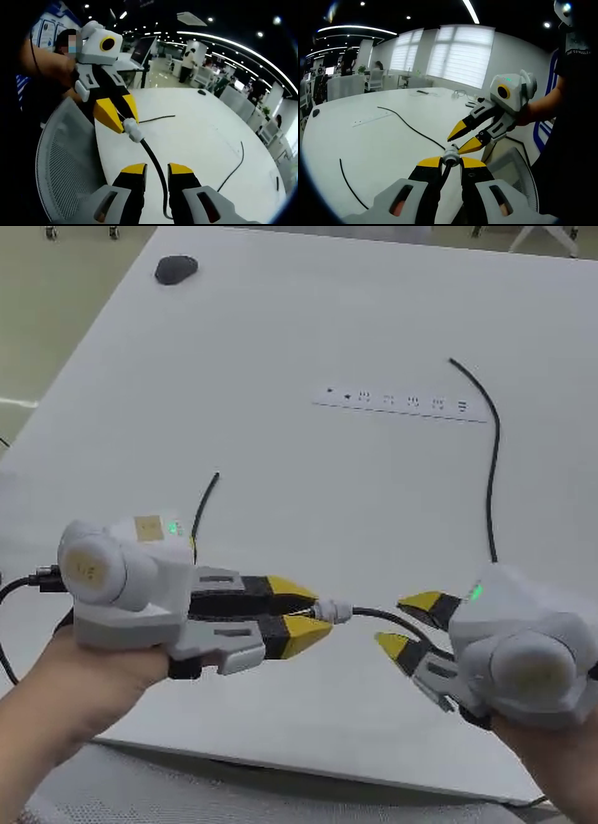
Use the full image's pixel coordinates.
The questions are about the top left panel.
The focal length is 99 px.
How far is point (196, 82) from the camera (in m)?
3.094
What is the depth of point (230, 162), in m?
0.323
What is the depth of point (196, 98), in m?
0.777
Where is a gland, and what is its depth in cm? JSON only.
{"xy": [132, 130], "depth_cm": 11.8}
